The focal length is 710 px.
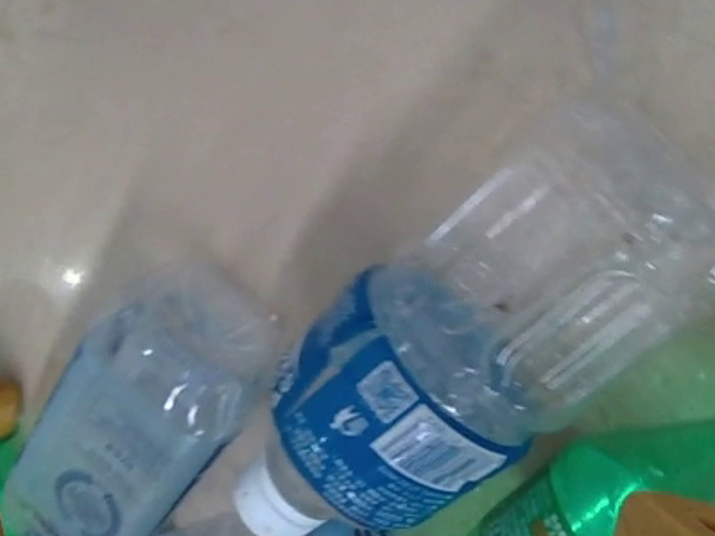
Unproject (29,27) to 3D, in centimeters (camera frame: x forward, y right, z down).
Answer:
(25.3, -12.2, -8.9)

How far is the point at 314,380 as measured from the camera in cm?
18.5

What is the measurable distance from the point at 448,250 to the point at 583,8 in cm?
7.6

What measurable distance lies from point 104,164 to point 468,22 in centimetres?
14.1

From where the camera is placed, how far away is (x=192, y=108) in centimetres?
23.9

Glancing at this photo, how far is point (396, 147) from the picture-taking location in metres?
0.219

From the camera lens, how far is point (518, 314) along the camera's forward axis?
15.9 cm

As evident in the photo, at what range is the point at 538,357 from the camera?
0.161 m

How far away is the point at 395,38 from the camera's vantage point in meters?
0.210

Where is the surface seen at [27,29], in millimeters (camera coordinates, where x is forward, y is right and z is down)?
(253, -123, -89)

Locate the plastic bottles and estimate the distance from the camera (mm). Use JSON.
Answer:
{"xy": [432, 402], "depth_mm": 169}

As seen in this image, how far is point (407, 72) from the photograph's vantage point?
0.212 meters

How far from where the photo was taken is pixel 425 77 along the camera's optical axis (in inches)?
8.28

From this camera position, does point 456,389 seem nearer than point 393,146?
Yes

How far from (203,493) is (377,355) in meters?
0.131

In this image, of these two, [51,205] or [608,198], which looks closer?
[608,198]

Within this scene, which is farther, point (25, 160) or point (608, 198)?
point (25, 160)

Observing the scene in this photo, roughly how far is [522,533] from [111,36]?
0.206 meters
